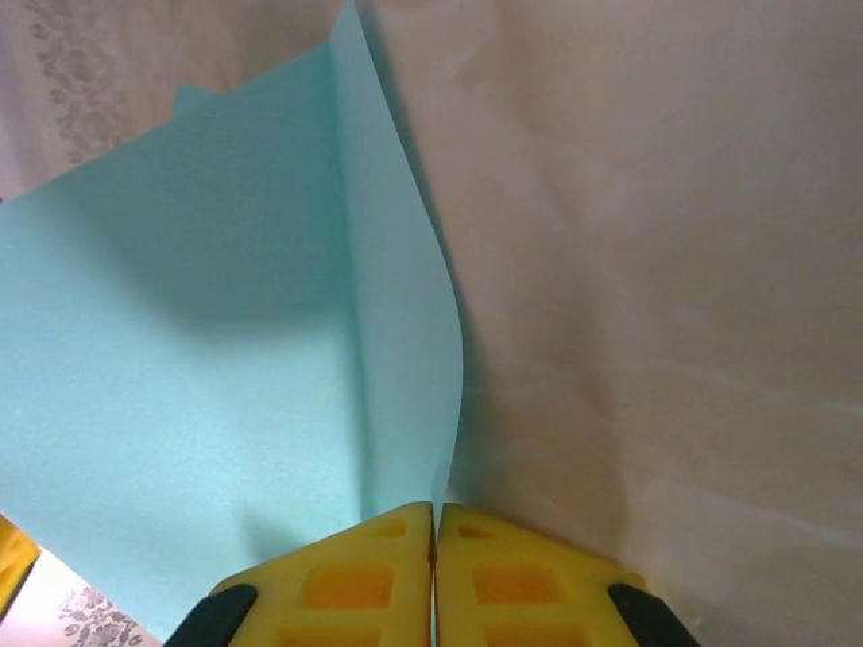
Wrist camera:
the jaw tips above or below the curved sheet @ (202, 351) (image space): Below.
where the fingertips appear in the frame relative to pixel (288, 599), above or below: Above.
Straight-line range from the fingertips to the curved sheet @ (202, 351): 2.3 in.
